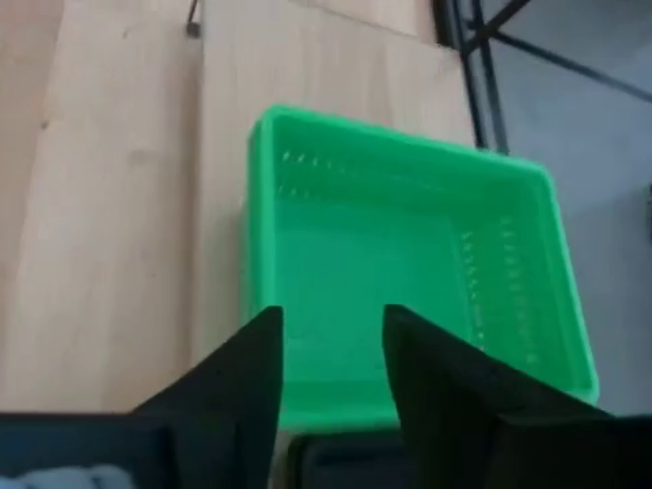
In the left-right direction, the green basket near <404, 219> is displaced from the claw by 5.4 centimeters right.
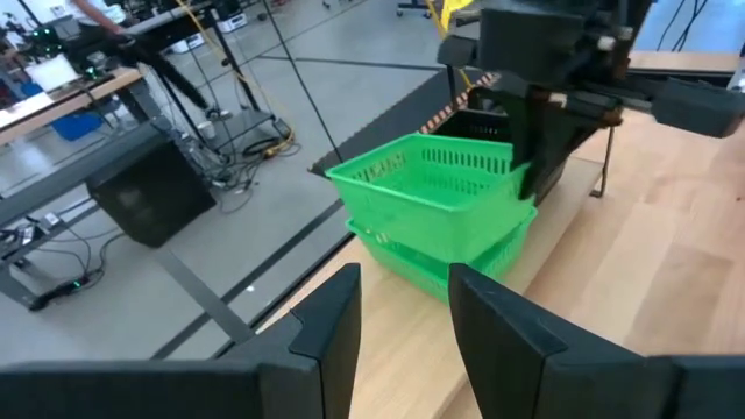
In the left-right direction, the green basket near <431, 187> is displaced from the claw by 5.0 centimeters right.
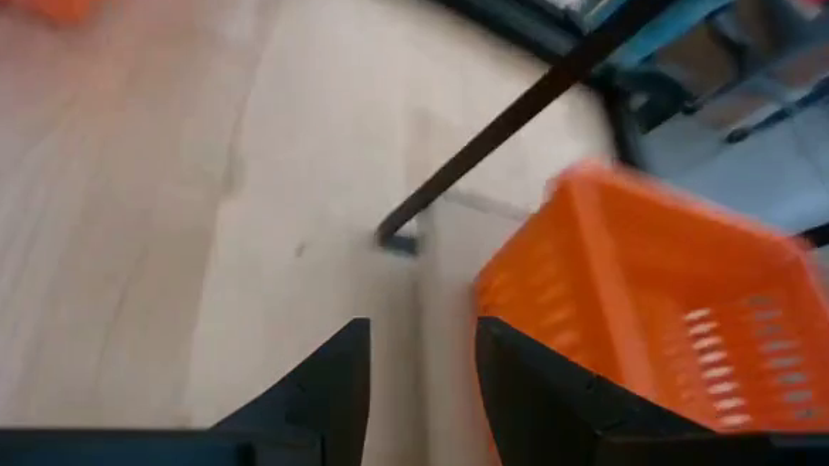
In the left-right direction, the orange basket near <669, 293> is displaced from the claw by 12.9 centimeters right.
